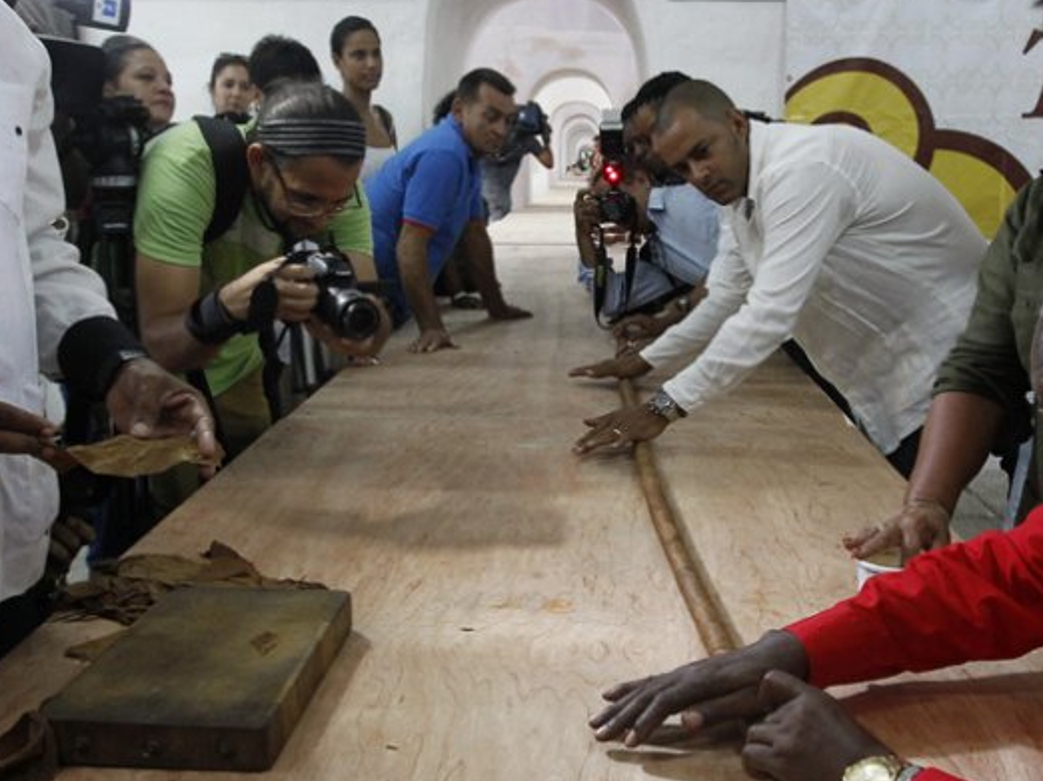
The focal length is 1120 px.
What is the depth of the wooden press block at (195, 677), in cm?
110.2
